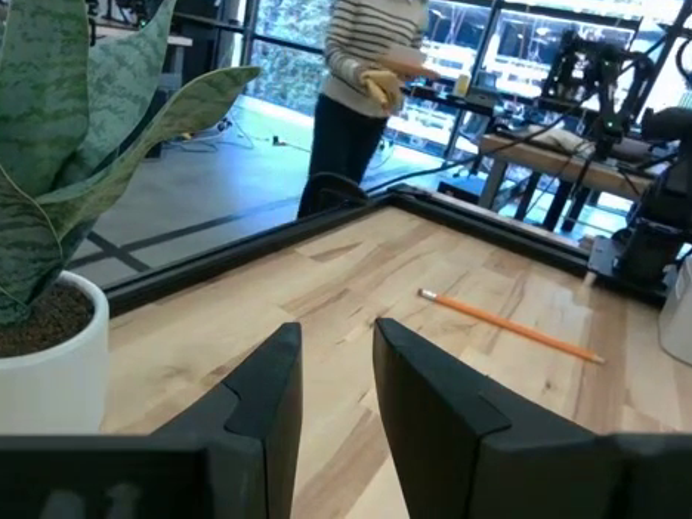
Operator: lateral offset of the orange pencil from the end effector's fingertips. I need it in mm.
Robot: right: 160 mm
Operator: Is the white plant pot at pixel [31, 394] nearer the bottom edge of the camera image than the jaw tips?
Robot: yes
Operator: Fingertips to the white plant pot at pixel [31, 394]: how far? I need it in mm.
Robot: approx. 174 mm
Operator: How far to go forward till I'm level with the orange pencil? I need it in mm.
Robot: approx. 365 mm
